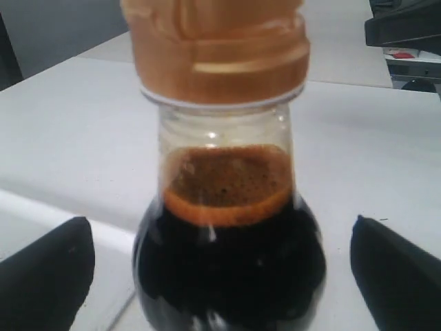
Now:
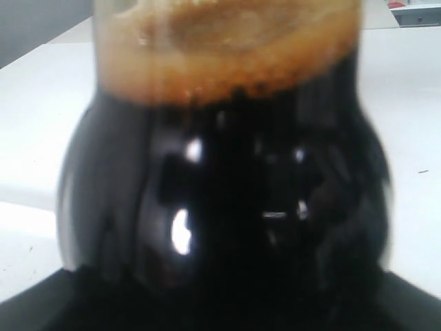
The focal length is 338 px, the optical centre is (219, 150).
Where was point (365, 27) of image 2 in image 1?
[358, 83]
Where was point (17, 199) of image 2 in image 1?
[37, 197]
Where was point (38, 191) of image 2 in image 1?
[56, 192]
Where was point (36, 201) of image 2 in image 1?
[53, 200]
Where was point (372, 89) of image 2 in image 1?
[352, 141]
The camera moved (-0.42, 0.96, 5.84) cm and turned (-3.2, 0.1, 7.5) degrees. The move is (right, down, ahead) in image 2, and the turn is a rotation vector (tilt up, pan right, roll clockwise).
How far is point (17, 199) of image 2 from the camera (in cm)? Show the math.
Match in image 1: (37, 197)
Lens distortion: small
Corrected for the turn = (37, 197) rotated by (3.2, -0.1, -7.5) degrees = (44, 201)
Disparity in x = 44 - 17 = 27 px
Pixels from centre = 44 - 219 = -175 px
Depth = (focal length · move right - pixels from centre · move ahead) / disparity = (338 · (-0.42) - (-175) · 5.84) / 27 = (-141.96 - (-1022)) / 27 = 880.04 / 27 = 32.6 cm
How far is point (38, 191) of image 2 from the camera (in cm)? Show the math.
Match in image 1: (56, 192)
Lens distortion: small
Corrected for the turn = (56, 192) rotated by (3.2, -0.1, -7.5) degrees = (62, 194)
Disparity in x = 62 - 38 = 24 px
Pixels from centre = 62 - 219 = -157 px
Depth = (focal length · move right - pixels from centre · move ahead) / disparity = (338 · (-0.42) - (-157) · 5.84) / 24 = (-141.96 - (-916.88)) / 24 = 774.92 / 24 = 32.3 cm
